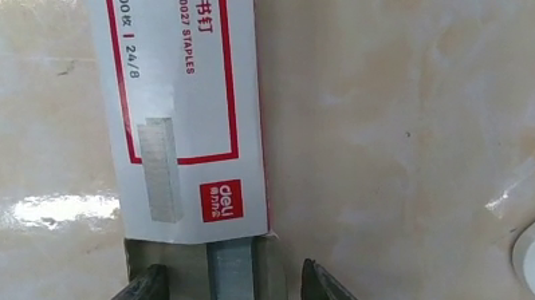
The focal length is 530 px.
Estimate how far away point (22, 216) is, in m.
0.144
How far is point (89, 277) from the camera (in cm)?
15.1
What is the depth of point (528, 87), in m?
0.140
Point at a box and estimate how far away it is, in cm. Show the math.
Location: (170, 0)
Edge pixels: (103, 95), (258, 86)
Span in the image = √((258 − 103)² + (95 − 86)²) = 155 px
Physical span ≈ 3.5 cm
Depth = focal length × physical span / span in the image = 530 × 3.5 / 155 = 12.0 cm
